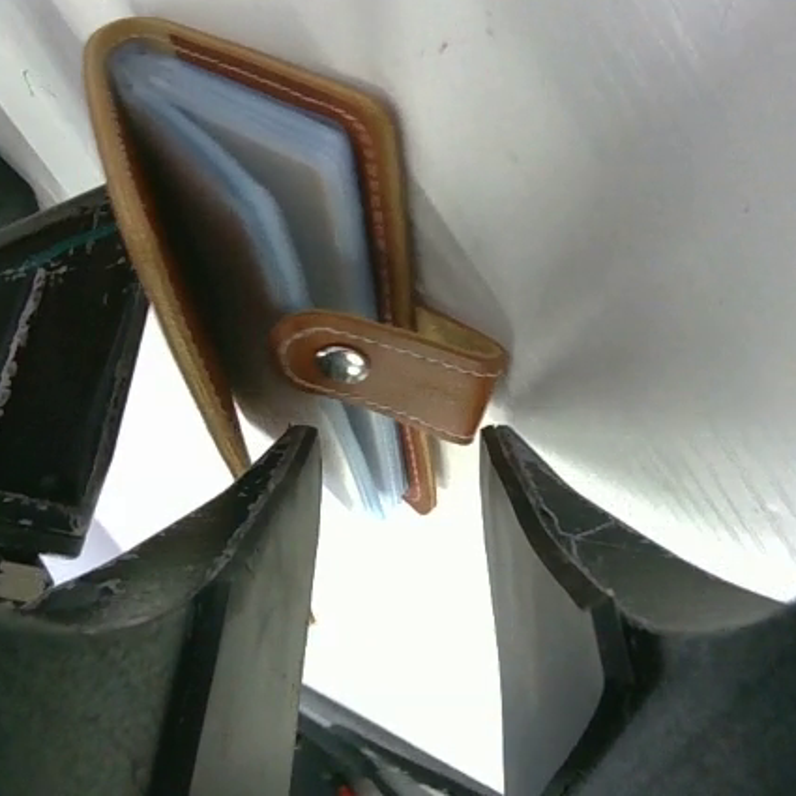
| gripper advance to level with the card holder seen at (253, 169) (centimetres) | 2.9 |
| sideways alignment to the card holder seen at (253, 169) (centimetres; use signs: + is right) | -2.4 |
